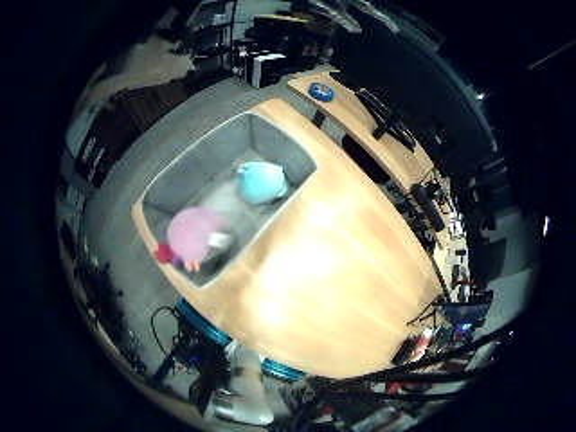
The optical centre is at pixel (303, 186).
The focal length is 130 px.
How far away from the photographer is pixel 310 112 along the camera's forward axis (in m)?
1.599

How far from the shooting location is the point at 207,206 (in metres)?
0.343

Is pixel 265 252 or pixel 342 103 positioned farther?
pixel 342 103

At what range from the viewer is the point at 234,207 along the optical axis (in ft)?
1.184

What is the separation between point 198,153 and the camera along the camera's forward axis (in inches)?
10.08

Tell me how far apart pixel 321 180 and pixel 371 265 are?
0.360 meters

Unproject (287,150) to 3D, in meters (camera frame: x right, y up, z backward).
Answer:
(-0.032, 0.120, -0.327)

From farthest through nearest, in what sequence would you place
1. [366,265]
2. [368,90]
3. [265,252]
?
1. [368,90]
2. [366,265]
3. [265,252]

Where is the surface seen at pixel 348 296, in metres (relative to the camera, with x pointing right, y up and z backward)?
(0.162, -0.326, -0.374)

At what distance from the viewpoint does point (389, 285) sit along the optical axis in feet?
1.376

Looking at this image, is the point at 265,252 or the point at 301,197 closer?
the point at 265,252

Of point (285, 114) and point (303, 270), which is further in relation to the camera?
point (285, 114)

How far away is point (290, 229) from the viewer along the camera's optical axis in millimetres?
394

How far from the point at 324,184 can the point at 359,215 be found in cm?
16.9

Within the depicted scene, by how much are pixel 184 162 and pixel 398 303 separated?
35.30 inches

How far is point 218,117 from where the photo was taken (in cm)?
123.8

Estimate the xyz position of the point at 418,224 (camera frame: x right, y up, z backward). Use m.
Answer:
(1.178, -0.255, -1.051)

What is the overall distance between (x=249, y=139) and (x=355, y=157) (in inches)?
30.85

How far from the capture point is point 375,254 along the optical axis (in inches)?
17.33

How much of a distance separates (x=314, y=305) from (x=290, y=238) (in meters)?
0.223

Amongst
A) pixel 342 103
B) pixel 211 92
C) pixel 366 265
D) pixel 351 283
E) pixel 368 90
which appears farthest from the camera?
pixel 211 92

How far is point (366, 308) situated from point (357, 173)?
0.526m

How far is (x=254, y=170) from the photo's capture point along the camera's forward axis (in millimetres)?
318
